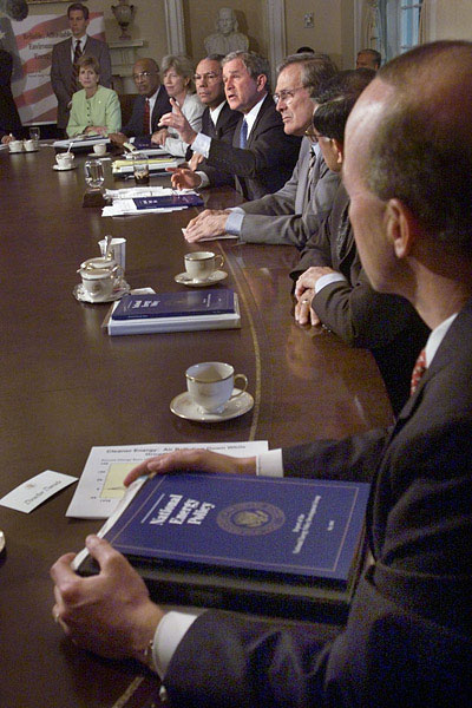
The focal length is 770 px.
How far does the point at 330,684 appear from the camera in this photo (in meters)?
0.80

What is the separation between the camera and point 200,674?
0.83 m

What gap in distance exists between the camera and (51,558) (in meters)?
1.04

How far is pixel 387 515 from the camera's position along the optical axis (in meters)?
0.87

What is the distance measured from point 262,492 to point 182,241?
183cm

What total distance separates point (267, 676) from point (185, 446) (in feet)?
1.72

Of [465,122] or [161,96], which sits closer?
[465,122]

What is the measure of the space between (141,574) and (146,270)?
60.7 inches

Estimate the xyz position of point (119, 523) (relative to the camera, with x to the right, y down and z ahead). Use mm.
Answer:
(-152, 221, 1006)

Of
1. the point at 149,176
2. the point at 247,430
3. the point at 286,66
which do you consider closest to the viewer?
the point at 247,430

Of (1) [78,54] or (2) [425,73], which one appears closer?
(2) [425,73]

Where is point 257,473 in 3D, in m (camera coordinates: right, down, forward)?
(0.03, 0.18, 1.16)

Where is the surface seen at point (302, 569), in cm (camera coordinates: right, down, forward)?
(8, 24, 87)

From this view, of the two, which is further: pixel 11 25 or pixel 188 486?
pixel 11 25

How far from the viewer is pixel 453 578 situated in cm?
76

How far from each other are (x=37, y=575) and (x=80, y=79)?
21.8 feet

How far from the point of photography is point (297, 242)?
266 cm

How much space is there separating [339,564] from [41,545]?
43 centimetres

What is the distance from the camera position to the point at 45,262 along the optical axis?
2.55m

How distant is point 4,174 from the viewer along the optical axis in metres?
4.74

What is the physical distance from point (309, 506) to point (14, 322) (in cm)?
123

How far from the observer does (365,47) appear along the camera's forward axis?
828 cm

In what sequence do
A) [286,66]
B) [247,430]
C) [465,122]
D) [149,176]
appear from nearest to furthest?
[465,122] → [247,430] → [286,66] → [149,176]
